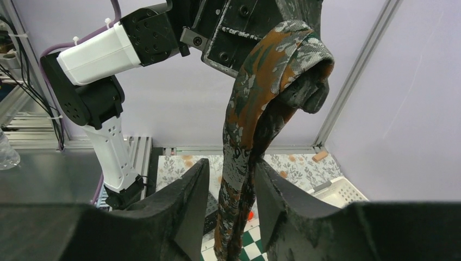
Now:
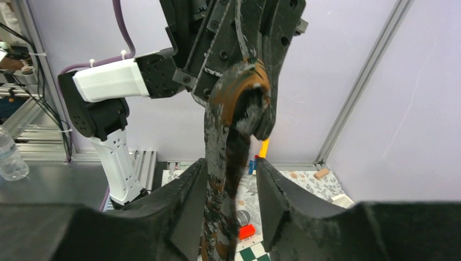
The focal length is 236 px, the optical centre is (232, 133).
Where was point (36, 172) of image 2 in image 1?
[28, 161]
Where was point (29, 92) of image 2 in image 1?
[13, 77]
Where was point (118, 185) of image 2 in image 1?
[113, 173]
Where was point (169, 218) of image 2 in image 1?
on the gripper
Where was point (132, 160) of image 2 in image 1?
[127, 146]
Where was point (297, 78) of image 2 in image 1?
hidden
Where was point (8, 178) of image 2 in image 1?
[1, 167]
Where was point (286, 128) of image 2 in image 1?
hidden
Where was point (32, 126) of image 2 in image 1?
[22, 114]
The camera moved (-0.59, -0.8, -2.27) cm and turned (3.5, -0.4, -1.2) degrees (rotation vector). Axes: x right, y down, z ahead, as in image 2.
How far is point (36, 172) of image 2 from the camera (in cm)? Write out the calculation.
Match in image 1: (28, 161)
Lens distortion: small
Corrected for the turn = (28, 161) rotated by (-3.5, 0.4, 1.2) degrees = (28, 171)
Shift in x = 28 - 36 = -8 px, too small to triangulate
Depth: about 77.4 cm
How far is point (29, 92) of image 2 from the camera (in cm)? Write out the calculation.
Match in image 1: (13, 77)
Lens distortion: small
Corrected for the turn = (13, 77) rotated by (-3.5, 0.4, 1.2) degrees = (20, 88)
Shift in x = 20 - 29 = -9 px, too small to triangulate
Depth: about 69.5 cm
